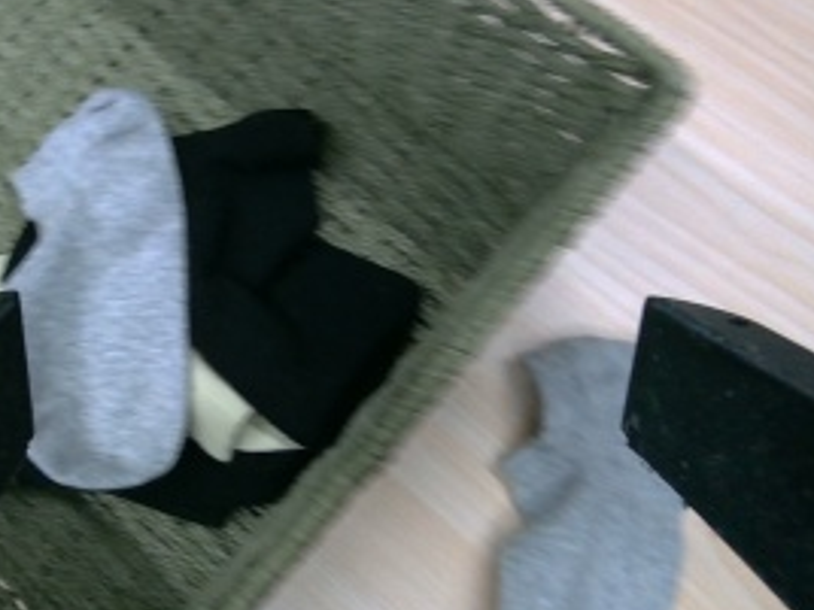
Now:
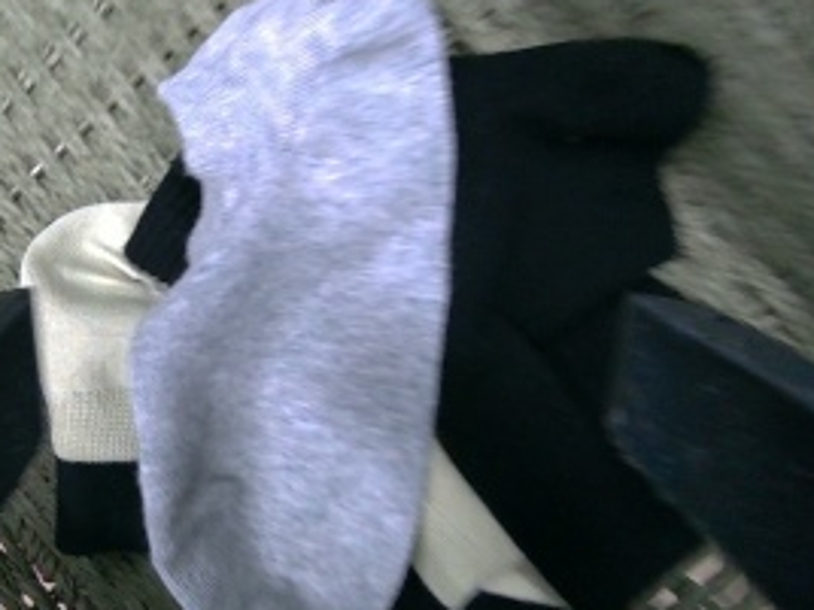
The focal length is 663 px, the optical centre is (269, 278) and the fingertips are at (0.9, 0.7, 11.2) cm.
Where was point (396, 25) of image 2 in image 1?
[133, 119]
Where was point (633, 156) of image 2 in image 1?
[295, 174]
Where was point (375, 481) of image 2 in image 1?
[159, 382]
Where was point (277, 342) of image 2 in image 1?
[86, 304]
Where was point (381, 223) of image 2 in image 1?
[140, 226]
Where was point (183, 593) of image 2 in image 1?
[37, 455]
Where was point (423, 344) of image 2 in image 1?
[175, 292]
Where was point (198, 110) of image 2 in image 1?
[31, 182]
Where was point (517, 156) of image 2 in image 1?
[219, 181]
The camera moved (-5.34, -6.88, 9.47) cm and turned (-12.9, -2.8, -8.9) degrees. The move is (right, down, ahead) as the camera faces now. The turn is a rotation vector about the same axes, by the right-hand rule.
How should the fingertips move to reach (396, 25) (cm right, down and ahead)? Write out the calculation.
Same point in image 1: (133, 119)
Lens distortion: small
Without the rotation = (133, 119) rotated by (12.9, 2.8, 8.9) degrees = (196, -67)
Disparity in x = 196 − 396 = -200 px
Pixels from centre = 196 − 269 = -73 px
Depth = (focal length × move right − pixels from centre × move ahead) ÷ disparity = (663 × (-5.34) − (-73) × 9.47) ÷ (-200) = (-3540.42 − (-691.31)) ÷ (-200) = -2849.11 ÷ (-200) = 14.2 cm
Right of the camera = (x − centre x) × depth ÷ focal length = (396 − 269) × 14.2 ÷ 663 = 2.7 cm
Down from the camera = (y − centre y) × depth ÷ focal length = (25 − 278) × 14.2 ÷ 663 = -5.4 cm
Offset = (right, down, depth) − fingertips = (2.7, -5.4, 14.2) − (0.9, 0.7, 11.2) = (1.8, -6.1, 3.0) cm
Is that point where the fingertips would close? no
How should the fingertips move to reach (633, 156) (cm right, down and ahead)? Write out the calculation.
Same point in image 1: (295, 174)
Lens distortion: small
Without the rotation = (295, 174) rotated by (12.9, 2.8, 8.9) degrees = (359, 21)
Disparity in x = 359 − 633 = -274 px
Pixels from centre = 359 − 269 = 90 px
Depth = (focal length × move right − pixels from centre × move ahead) ÷ disparity = (663 × (-5.34) − 90 × 9.47) ÷ (-274) = (-3540.42 − 852.3) ÷ (-274) = -4392.72 ÷ (-274) = 16.0 cm
Right of the camera = (x − centre x) × depth ÷ focal length = (633 − 269) × 16.0 ÷ 663 = 8.8 cm
Down from the camera = (y − centre y) × depth ÷ focal length = (156 − 278) × 16.0 ÷ 663 = -2.9 cm
Offset = (right, down, depth) − fingertips = (8.8, -2.9, 16.0) − (0.9, 0.7, 11.2) = (7.9, -3.6, 4.8) cm
Is that point where the fingertips would close? no
